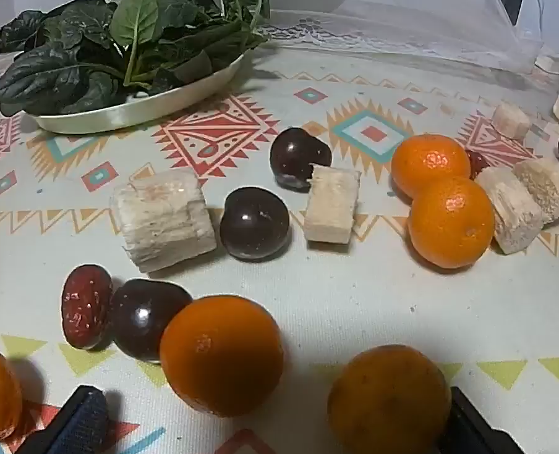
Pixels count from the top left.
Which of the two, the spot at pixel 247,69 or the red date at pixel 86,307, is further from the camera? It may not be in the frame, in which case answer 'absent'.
spot at pixel 247,69
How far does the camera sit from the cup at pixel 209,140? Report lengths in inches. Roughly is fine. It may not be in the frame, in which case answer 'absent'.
absent
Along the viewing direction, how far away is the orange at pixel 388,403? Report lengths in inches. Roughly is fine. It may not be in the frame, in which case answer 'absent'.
3
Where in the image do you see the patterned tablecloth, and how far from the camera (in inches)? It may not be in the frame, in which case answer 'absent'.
336,293, 5 inches
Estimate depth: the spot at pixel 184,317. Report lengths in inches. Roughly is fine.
4
